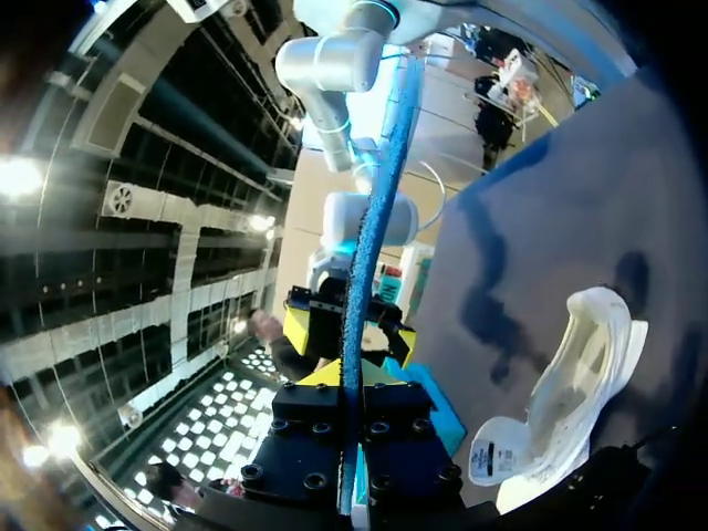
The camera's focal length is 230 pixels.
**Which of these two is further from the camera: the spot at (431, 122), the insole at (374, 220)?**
spot at (431, 122)

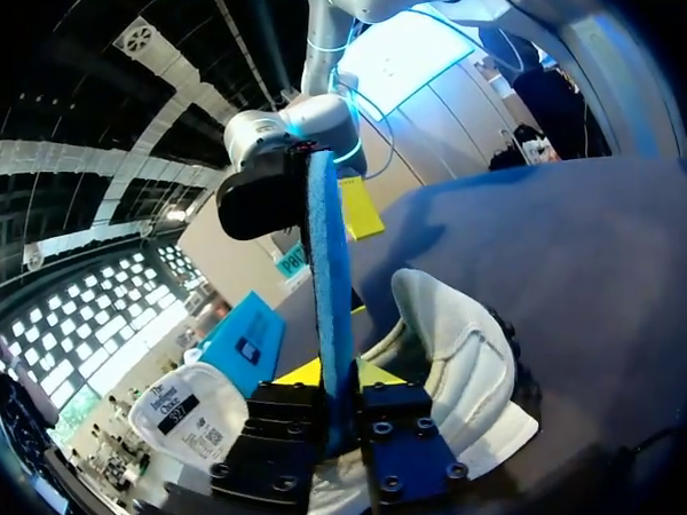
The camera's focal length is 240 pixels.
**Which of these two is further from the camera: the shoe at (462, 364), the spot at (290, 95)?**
spot at (290, 95)

